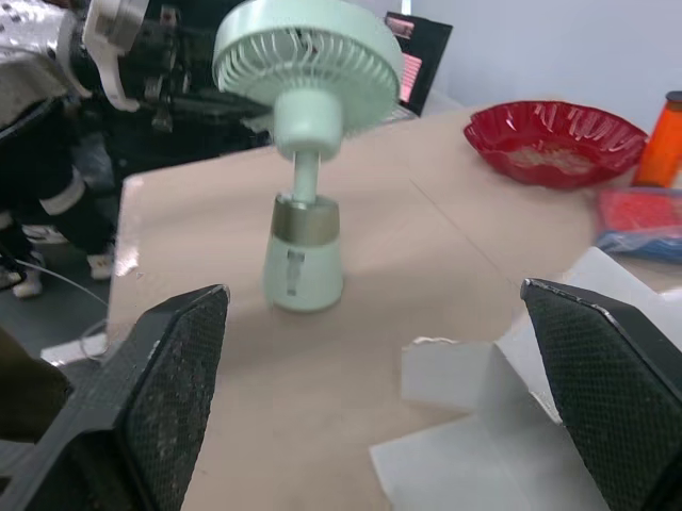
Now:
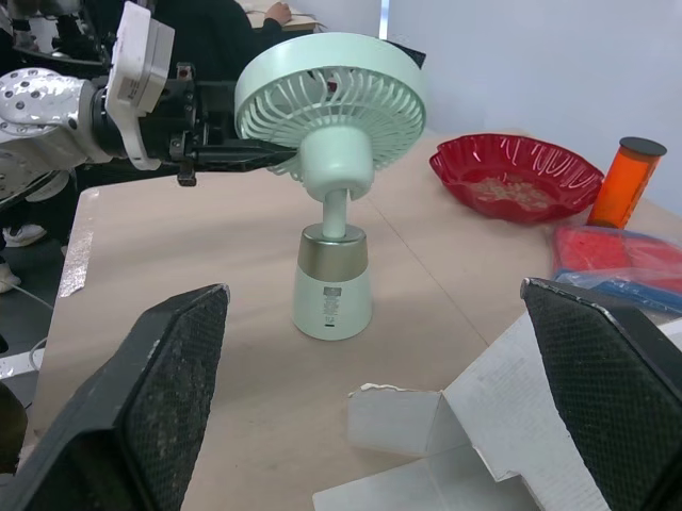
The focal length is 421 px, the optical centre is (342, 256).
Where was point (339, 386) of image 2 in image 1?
[388, 348]
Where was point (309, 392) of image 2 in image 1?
[359, 354]
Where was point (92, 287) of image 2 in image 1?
[144, 266]
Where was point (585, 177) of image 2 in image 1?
[627, 138]
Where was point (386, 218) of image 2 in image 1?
[422, 190]
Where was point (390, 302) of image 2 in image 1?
[432, 269]
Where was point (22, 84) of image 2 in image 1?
moved
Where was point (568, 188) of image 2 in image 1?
[609, 152]
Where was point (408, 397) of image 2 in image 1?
[462, 349]
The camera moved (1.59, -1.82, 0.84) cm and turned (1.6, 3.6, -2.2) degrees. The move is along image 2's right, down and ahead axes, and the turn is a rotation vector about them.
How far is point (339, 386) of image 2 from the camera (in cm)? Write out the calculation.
Same point in image 1: (388, 348)
Lens distortion: small
Without the rotation = (388, 348) rotated by (-1.6, -3.6, 2.2) degrees = (358, 361)
Shift in y = 361 − 386 = -25 px
Pixels from centre = 361 − 256 = 105 px
Depth = (focal length × move down − pixels from centre × move ahead) / shift = (421 × (-1.82) − 105 × 0.84) / (-25) = (-766.22 − 88.2) / (-25) = -854.42 / (-25) = 34.2 cm
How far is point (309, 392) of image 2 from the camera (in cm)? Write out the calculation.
Same point in image 1: (359, 354)
Lens distortion: small
Without the rotation = (359, 354) rotated by (-1.6, -3.6, 2.2) degrees = (329, 367)
Shift in y = 367 − 392 = -25 px
Pixels from centre = 367 − 256 = 111 px
Depth = (focal length × move down − pixels from centre × move ahead) / shift = (421 × (-1.82) − 111 × 0.84) / (-25) = (-766.22 − 93.24) / (-25) = -859.46 / (-25) = 34.4 cm
